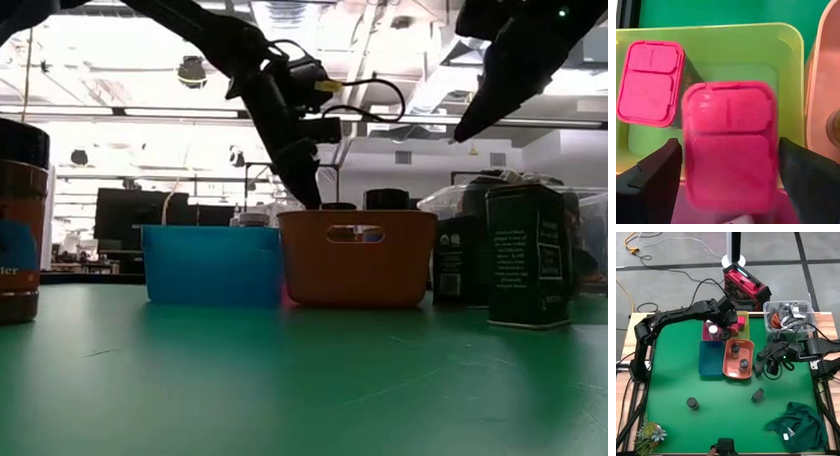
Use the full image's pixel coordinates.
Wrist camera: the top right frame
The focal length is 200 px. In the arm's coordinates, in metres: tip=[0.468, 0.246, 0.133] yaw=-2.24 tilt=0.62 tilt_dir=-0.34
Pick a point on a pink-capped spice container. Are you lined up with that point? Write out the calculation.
Pink-capped spice container: at (730, 143)
Going straight down, the gripper lands at: (728, 148)
Gap right in the image ≈ 0.003 m
Gap up in the image ≈ 0.001 m
Image right, in the arm's axes = (cos(yaw), sin(yaw)) = (cos(-2.24), sin(-2.24)) = (-0.620, -0.784)
Image up, in the arm's axes = (-sin(yaw), cos(yaw)) = (0.784, -0.620)
Move = gap right · image right + gap up · image up = 0.003 · (-0.620, -0.784) + 0.001 · (0.784, -0.620) = (-0.001, -0.003) m
Target = tip + move = (0.468, 0.246) + (-0.001, -0.003) = (0.467, 0.243) m
Distance to move = √((-0.001)² + (-0.003)²) = 0.003 m
Lined up (within 0.02 m)? 0.003 < 0.02, so yes
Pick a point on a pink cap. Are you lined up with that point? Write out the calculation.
Pink cap: at (695, 149)
Going straight down, the gripper lands at: (728, 148)
Gap right in the image ≈ -0.014 m
Gap up in the image ≈ -0.001 m
Image right, in the arm's axes = (cos(yaw), sin(yaw)) = (cos(-2.24), sin(-2.24)) = (-0.620, -0.784)
Image up, in the arm's axes = (-sin(yaw), cos(yaw)) = (0.784, -0.620)
Move = gap right · image right + gap up · image up = -0.014 · (-0.620, -0.784) + (-0.001) · (0.784, -0.620) = (0.008, 0.012) m
Target = tip + move = (0.468, 0.246) + (0.008, 0.012) = (0.476, 0.258) m
Distance to move = √(0.008² + 0.012²) = 0.014 m
Lined up (within 0.02 m)? 0.014 < 0.02, so yes
